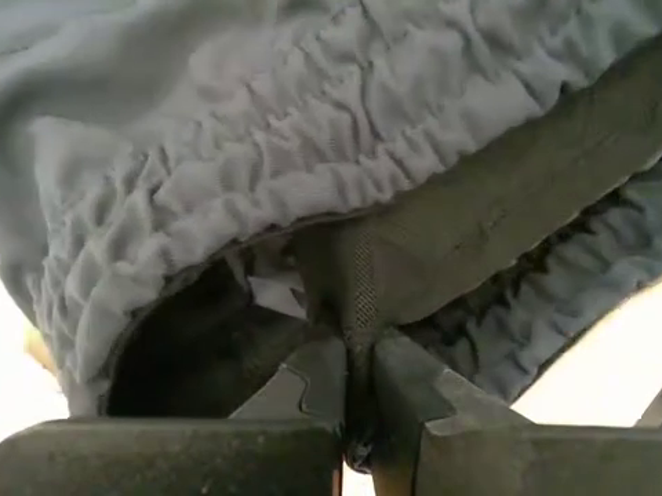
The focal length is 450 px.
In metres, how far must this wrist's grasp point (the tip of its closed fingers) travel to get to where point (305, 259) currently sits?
0.019

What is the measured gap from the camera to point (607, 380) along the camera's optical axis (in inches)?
6.10

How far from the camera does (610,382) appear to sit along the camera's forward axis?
15.5cm

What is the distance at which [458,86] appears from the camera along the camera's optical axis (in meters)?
0.101

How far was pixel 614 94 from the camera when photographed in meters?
0.137

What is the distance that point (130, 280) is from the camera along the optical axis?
0.091m

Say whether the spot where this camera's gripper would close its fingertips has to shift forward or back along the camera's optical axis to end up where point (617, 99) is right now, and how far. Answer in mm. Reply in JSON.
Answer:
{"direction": "forward", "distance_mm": 28}

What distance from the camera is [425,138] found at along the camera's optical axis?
102 mm

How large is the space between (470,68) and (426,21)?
0.014 metres

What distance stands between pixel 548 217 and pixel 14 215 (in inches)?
5.88

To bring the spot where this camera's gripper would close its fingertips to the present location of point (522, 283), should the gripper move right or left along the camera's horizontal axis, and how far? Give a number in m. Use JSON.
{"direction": "right", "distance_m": 0.061}

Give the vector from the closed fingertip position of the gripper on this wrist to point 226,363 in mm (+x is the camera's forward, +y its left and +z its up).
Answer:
(10, 29, -11)

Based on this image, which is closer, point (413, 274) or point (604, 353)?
point (413, 274)

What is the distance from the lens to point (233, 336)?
12.0 centimetres

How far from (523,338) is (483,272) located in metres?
0.029

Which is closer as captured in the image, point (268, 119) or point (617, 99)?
point (268, 119)

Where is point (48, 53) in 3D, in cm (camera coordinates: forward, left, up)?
(11.3, 7.5, 5.2)

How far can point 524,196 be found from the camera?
0.133 meters

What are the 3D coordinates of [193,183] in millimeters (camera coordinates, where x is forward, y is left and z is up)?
(94, 30, 14)

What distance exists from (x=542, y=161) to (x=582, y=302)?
48mm

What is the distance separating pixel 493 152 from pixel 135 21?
0.328 feet

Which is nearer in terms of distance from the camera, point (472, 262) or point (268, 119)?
point (268, 119)

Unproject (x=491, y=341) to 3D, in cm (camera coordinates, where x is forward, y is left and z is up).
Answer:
(13.9, -4.8, -2.8)

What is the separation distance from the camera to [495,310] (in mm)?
145

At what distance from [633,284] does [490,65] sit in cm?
9.3
